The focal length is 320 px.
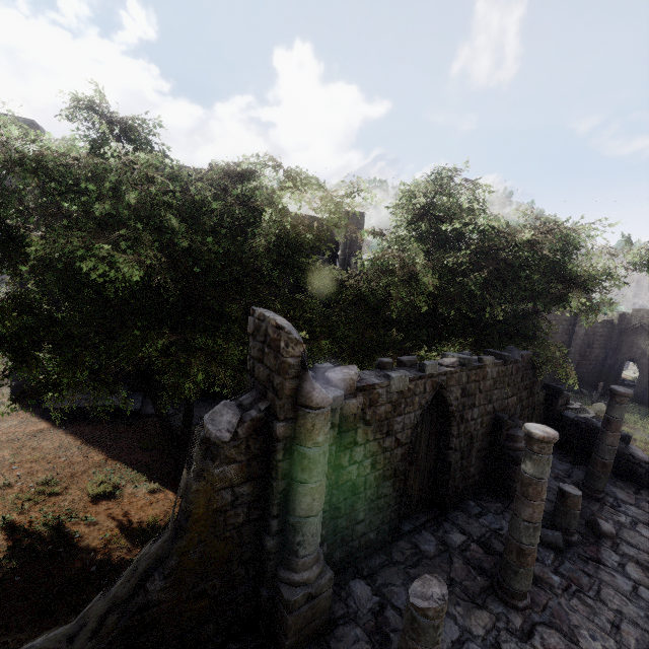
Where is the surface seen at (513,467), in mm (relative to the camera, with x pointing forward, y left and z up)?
(10758, -6270, -4757)

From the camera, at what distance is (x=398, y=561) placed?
7957mm

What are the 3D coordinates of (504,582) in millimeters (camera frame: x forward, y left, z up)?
(7152, -3967, -5688)

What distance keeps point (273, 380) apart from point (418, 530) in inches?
275

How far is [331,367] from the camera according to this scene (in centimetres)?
675

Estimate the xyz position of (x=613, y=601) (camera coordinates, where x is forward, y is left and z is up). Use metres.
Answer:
(7.47, -6.64, -6.39)

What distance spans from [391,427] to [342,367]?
2064 mm

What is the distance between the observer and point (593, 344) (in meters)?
36.0

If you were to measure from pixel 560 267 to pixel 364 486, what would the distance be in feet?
32.4

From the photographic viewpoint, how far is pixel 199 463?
17.2 feet

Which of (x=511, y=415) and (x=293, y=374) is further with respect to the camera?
(x=511, y=415)

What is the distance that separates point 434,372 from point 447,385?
34.4 inches

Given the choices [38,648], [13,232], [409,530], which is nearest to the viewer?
[38,648]

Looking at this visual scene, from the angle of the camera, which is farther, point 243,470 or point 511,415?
point 511,415

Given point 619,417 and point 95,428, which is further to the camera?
point 95,428

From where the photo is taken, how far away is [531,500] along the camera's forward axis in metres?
6.75

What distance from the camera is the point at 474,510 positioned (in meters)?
10.1

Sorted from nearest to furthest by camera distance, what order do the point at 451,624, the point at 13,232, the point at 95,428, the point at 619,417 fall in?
the point at 451,624 < the point at 13,232 < the point at 619,417 < the point at 95,428

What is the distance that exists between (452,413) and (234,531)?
253 inches

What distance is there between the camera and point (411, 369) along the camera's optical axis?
8258 millimetres

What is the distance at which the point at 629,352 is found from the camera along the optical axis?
35438 millimetres

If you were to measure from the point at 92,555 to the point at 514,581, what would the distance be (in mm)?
10116

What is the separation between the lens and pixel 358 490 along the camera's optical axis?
23.8 feet
